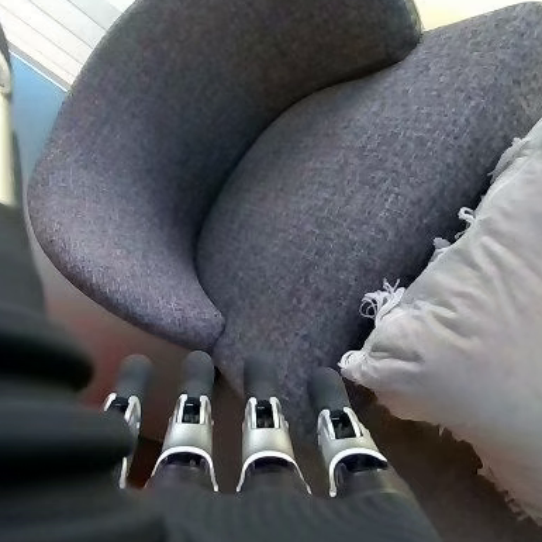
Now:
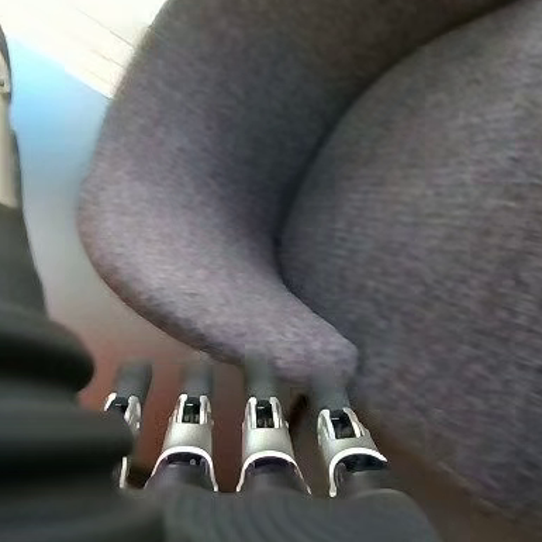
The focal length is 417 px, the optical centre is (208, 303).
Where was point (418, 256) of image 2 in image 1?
[267, 258]
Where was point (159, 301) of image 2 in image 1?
[80, 270]
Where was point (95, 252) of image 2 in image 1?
[38, 226]
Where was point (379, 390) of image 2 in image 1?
[228, 347]
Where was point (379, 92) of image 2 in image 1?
[282, 123]
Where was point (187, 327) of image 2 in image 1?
[98, 291]
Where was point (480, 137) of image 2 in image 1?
[317, 179]
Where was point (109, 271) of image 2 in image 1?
[46, 243]
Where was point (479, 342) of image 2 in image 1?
[281, 318]
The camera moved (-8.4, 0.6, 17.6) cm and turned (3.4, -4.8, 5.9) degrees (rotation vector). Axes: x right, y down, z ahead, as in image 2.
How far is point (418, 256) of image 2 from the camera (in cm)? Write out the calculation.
Match in image 1: (267, 258)
Lens distortion: small
With the camera's turn undone = (267, 258) rotated by (-3.4, 4.8, -5.9) degrees = (299, 275)
Parallax in x = 299 − 418 = -119 px
Pixels from centre = 299 − 208 = 91 px
Depth = (focal length × move right − pixels from centre × move ahead) ÷ parallax = (417 × (-8.4) − 91 × 17.6) ÷ (-119) = (-3502.8 − 1601.6) ÷ (-119) = -5104.4 ÷ (-119) = 42.9 cm
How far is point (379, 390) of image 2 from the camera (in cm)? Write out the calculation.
Match in image 1: (228, 347)
Lens distortion: small
With the camera's turn undone = (228, 347) rotated by (-3.4, 4.8, -5.9) degrees = (269, 368)
Parallax in x = 269 − 379 = -110 px
Pixels from centre = 269 − 208 = 61 px
Depth = (focal length × move right − pixels from centre × move ahead) ÷ parallax = (417 × (-8.4) − 61 × 17.6) ÷ (-110) = (-3502.8 − 1073.6) ÷ (-110) = -4576.4 ÷ (-110) = 41.6 cm
